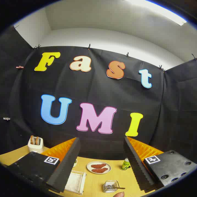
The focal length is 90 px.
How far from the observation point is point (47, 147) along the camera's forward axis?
69.3cm

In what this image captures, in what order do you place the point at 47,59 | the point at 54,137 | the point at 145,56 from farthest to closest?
the point at 145,56, the point at 47,59, the point at 54,137

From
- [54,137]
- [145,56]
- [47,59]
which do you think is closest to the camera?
[54,137]

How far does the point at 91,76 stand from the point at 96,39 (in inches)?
29.75

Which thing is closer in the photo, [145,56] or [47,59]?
[47,59]

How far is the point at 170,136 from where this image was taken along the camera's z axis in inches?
24.72

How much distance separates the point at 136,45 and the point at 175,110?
1189 millimetres

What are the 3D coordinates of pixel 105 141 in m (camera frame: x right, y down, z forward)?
(0.068, 0.474, 0.768)

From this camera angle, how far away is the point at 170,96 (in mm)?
782

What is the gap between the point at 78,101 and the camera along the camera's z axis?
0.799m

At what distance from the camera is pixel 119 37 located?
1077 mm

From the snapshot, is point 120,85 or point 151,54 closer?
point 120,85

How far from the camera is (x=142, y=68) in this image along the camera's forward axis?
3.020 feet

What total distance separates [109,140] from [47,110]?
685 mm

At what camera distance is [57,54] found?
84.1cm

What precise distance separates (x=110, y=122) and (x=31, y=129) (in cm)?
84.5

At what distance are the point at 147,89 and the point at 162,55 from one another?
0.959 metres

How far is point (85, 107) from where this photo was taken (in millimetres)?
796

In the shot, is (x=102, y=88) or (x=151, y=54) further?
(x=151, y=54)

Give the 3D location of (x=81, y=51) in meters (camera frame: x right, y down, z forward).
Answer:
(-0.196, -0.604, 0.873)

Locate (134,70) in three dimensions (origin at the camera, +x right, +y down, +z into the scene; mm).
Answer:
(392, -356, 901)

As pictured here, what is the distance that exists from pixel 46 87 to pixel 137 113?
3.174ft

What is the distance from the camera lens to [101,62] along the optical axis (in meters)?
0.875
